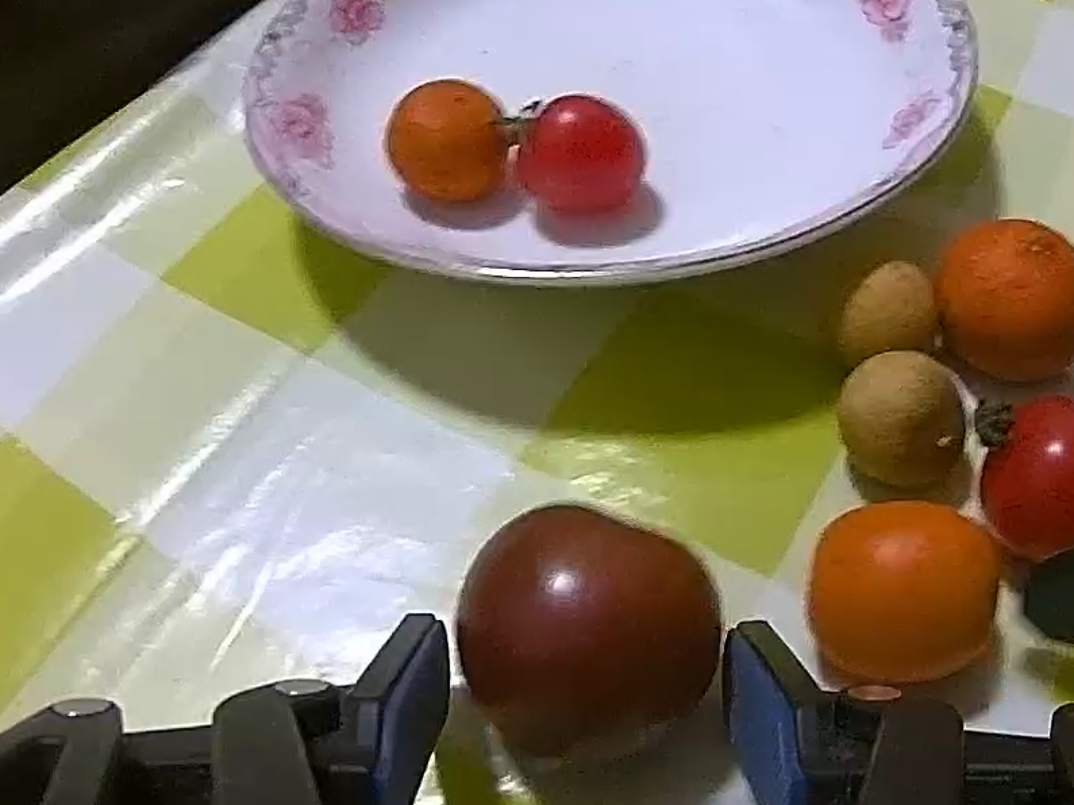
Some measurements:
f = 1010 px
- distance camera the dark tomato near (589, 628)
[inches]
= 5.2
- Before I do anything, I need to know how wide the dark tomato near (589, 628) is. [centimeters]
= 3.8
